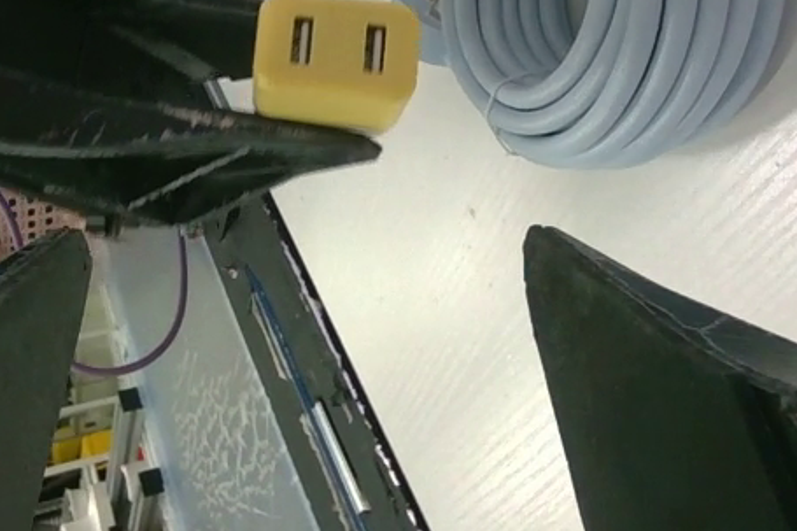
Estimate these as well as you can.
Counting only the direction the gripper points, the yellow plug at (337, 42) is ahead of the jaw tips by 2.2 in.
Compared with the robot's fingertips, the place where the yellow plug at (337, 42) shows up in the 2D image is higher.
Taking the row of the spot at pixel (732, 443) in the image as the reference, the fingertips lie above it.
